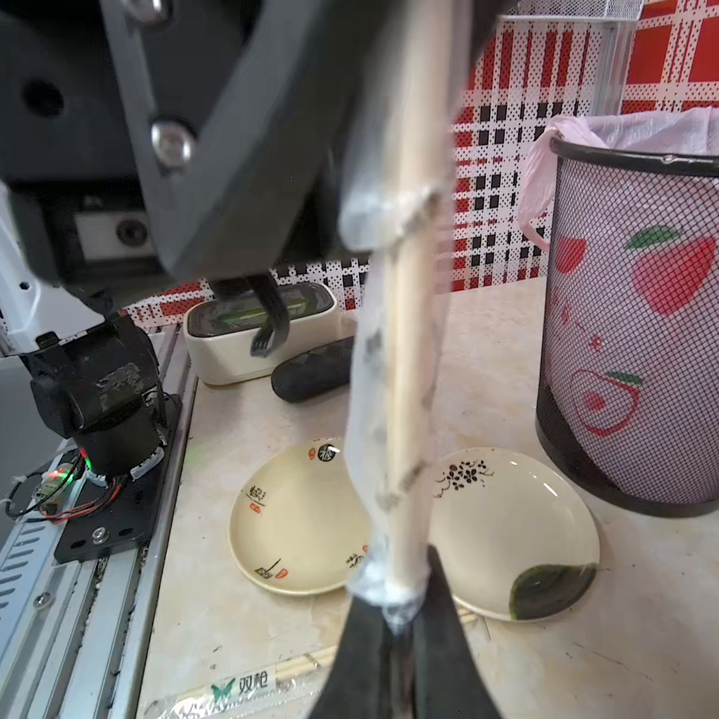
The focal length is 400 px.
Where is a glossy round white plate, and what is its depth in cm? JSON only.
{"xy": [514, 540], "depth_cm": 33.4}
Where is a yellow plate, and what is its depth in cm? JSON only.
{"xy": [299, 520], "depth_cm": 35.6}
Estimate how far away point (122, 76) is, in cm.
6.6
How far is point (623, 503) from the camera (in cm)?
35.9
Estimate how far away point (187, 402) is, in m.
0.504
